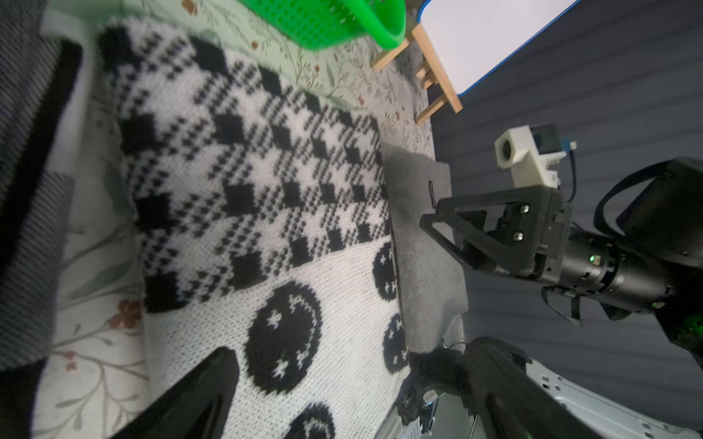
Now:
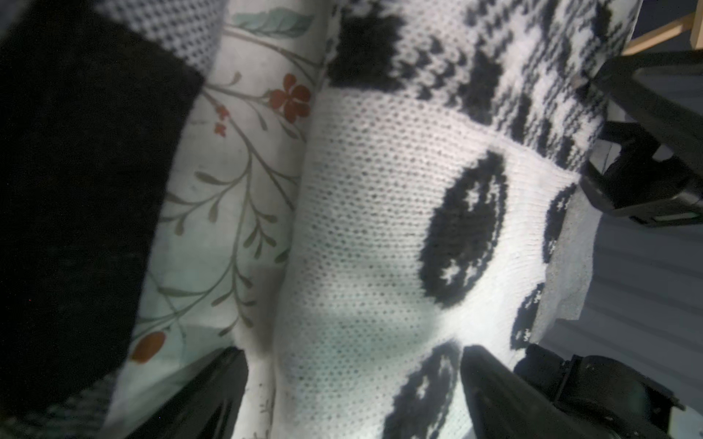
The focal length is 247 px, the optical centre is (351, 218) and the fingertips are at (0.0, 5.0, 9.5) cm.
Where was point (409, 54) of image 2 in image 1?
[186, 286]
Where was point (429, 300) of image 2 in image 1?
[272, 395]
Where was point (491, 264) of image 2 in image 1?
[324, 337]
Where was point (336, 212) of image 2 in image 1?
[172, 383]
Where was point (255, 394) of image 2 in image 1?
out of view
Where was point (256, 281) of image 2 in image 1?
out of view
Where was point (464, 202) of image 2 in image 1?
[268, 326]
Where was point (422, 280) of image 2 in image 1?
[259, 386]
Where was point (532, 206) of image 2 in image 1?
[352, 277]
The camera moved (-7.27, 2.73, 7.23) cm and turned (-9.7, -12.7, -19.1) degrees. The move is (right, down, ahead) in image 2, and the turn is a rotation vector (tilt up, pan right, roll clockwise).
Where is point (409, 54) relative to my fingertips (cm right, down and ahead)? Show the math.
Same point in image 1: (186, 286)
Lens distortion: small
Without the rotation = (186, 286) rotated by (9.7, 12.7, 19.1) degrees = (252, 197)
Shift in x = 252 - 409 = -157 px
Pixels from centre = 252 - 351 = -99 px
Depth = (focal length * move right - pixels from centre * move ahead) / shift = (247 * (-7.27) - (-99) * 7.23) / (-157) = (-1795.69 - (-715.77)) / (-157) = -1079.92 / (-157) = 6.9 cm
Right of the camera ~ 1.6 cm
Down from the camera ~ -4.3 cm
From the fingertips = (right, down, depth) - fingertips = (1.6, -4.3, 6.9) - (0.0, 5.0, 9.5) = (1.6, -9.3, -2.6) cm
Between the fingers? no
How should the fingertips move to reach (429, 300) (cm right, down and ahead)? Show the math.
Same point in image 1: (272, 395)
Lens distortion: small
Without the rotation = (272, 395) rotated by (9.7, 12.7, 19.1) degrees = (294, 309)
Shift in x = 294 - 429 = -135 px
Pixels from centre = 294 - 351 = -57 px
Depth = (focal length * move right - pixels from centre * move ahead) / shift = (247 * (-7.27) - (-57) * 7.23) / (-135) = (-1795.69 - (-412.11)) / (-135) = -1383.58 / (-135) = 10.2 cm
Right of the camera ~ 3.3 cm
Down from the camera ~ 3.2 cm
From the fingertips = (right, down, depth) - fingertips = (3.3, 3.2, 10.2) - (0.0, 5.0, 9.5) = (3.3, -1.8, 0.7) cm
Between the fingers? no
